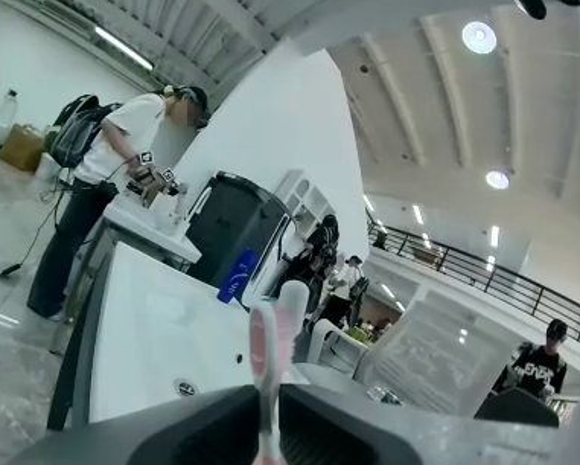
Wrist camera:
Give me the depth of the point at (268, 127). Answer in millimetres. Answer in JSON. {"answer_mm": 2680}
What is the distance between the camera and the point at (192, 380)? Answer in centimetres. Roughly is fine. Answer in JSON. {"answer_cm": 23}
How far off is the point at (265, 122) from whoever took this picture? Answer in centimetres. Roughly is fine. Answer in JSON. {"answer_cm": 263}
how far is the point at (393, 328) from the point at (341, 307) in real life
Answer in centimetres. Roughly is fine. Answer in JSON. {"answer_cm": 252}
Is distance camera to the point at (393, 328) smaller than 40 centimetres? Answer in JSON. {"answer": false}
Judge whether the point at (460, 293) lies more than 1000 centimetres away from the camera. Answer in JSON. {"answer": false}
